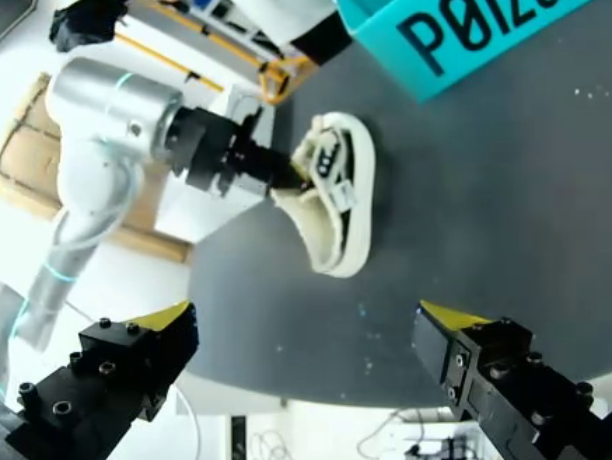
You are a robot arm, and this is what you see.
Turn this picture upside down. Is the shoe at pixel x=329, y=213 then on the left or right of the teal shoebox? Format: JSON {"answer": "right"}
Would shoving the teal shoebox leftward bring it closer to the middle of the picture? Format: JSON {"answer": "yes"}
If you slide a card upward over the picture from the bottom, which of the shoe or the teal shoebox disappears later? Format: JSON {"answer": "the teal shoebox"}
